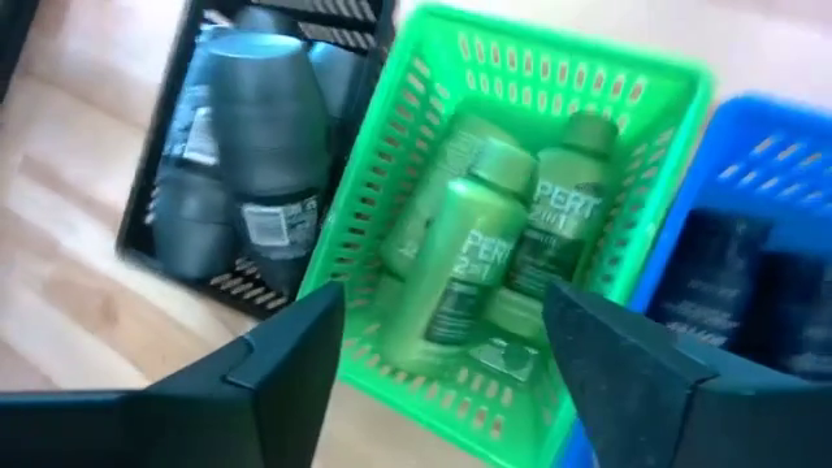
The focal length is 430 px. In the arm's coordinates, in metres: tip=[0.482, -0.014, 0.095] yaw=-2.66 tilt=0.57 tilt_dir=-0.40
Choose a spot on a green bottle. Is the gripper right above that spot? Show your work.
Green bottle: pixel (460, 264)
Where the gripper would land: (510, 288)
Offset right in the picture ≈ -0.014 m
Offset up in the picture ≈ 0.011 m
Picture right, in the arm's axes = (cos(yaw), sin(yaw)) = (cos(-2.66), sin(-2.66)) = (-0.886, -0.463)
Picture up, in the arm's axes = (-sin(yaw), cos(yaw)) = (0.463, -0.886)
Move = offset right × picture right + offset up × picture up = -0.014 × (-0.886, -0.463) + 0.011 × (0.463, -0.886) = (0.017, -0.003) m
Goal = tip + move = (0.482, -0.014) + (0.017, -0.003) = (0.499, -0.017) m
Length of the move = √(0.017² + (-0.003)²) = 0.017 m
Lined up (within 0.02 m)? 0.017 < 0.02, so yes
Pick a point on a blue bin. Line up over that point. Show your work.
Blue bin: pixel (761, 168)
Where the gripper would land: (510, 288)
Offset right in the picture ≈ 0.093 m
Offset up in the picture ≈ 0.046 m
Picture right, in the arm's axes = (cos(yaw), sin(yaw)) = (cos(-2.66), sin(-2.66)) = (-0.886, -0.463)
Picture up, in the arm's axes = (-sin(yaw), cos(yaw)) = (0.463, -0.886)
Move = offset right × picture right + offset up × picture up = 0.093 × (-0.886, -0.463) + 0.046 × (0.463, -0.886) = (-0.061, -0.084) m
Goal = tip + move = (0.482, -0.014) + (-0.061, -0.084) = (0.421, -0.098) m
Length of the move = √((-0.061)² + (-0.084)²) = 0.104 m
Lined up before the move (within 0.02 m)? 0.104 ≥ 0.02, so no
